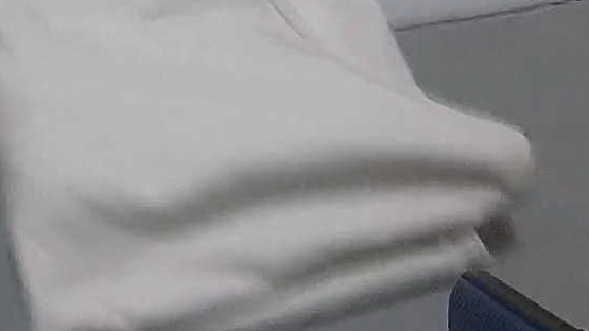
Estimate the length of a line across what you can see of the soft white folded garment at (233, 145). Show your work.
Real size ≈ 22.5 cm
Edges: (0, 188), (450, 106)
Apparent size = √((450 − 0)² + (188 − 106)²) = 457 px
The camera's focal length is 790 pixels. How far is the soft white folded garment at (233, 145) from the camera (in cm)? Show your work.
Depth = focal length × real size ÷ apparent size = 790 × 22.5 ÷ 457 = 38.9 cm
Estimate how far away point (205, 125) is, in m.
0.37
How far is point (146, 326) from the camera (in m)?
0.33
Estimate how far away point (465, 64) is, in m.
0.50
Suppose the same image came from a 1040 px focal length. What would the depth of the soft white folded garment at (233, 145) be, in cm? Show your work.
Depth = focal length × real size ÷ apparent size = 1040 × 22.5 ÷ 457 = 51.2 cm
